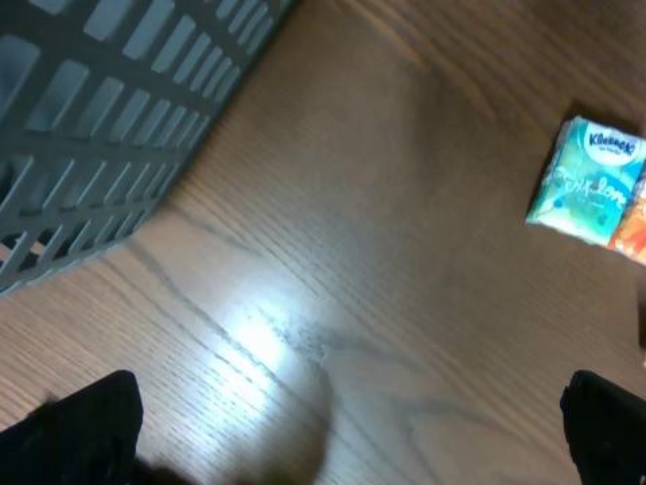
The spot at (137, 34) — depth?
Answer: 0.159 meters.
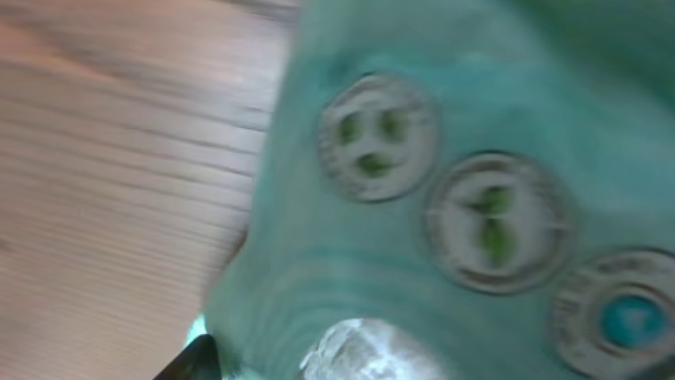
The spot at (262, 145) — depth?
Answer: 0.084 meters.
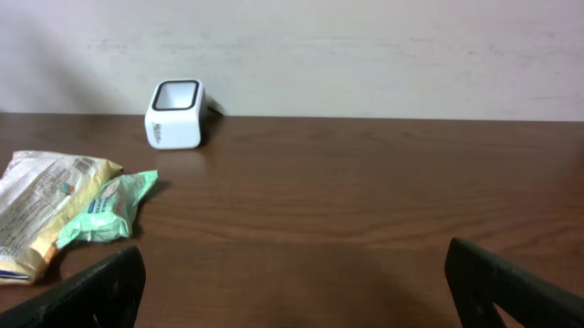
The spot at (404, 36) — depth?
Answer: 0.515 meters.
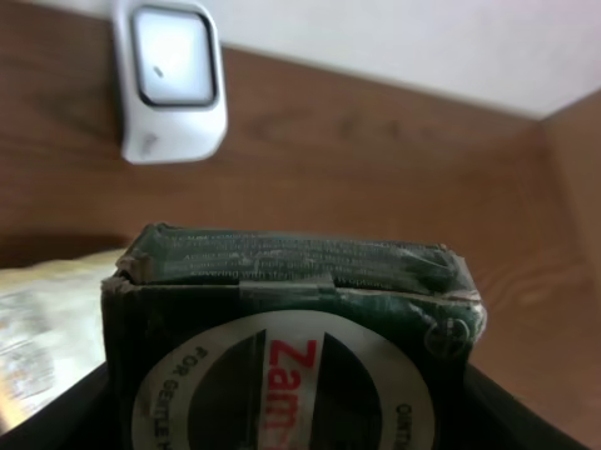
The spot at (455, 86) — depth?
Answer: 0.651 meters.
